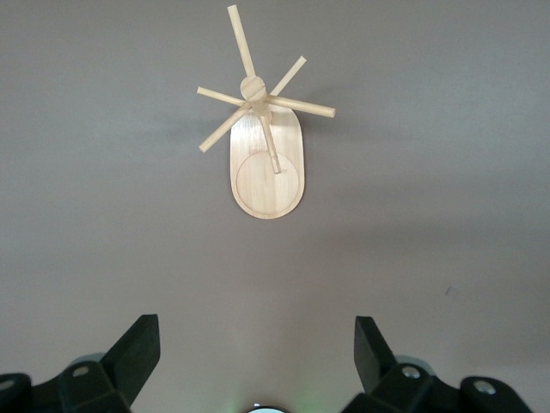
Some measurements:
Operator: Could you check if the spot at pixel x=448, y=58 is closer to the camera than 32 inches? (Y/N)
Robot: Y.
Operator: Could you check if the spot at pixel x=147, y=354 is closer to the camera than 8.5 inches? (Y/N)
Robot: Y.
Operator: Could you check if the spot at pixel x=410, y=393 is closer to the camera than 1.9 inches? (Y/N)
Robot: N.
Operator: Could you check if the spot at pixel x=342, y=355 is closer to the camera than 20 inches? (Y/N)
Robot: N.
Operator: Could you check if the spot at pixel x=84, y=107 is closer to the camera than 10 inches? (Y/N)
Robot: N.
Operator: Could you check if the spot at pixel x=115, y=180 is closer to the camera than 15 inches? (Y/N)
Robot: N.
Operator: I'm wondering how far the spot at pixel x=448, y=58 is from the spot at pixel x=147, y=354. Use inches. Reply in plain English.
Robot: A straight line from the spot at pixel x=147, y=354 to the spot at pixel x=448, y=58 would be 26 inches long.
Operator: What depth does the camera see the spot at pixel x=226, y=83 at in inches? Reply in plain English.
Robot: The depth of the spot at pixel x=226, y=83 is 24 inches.
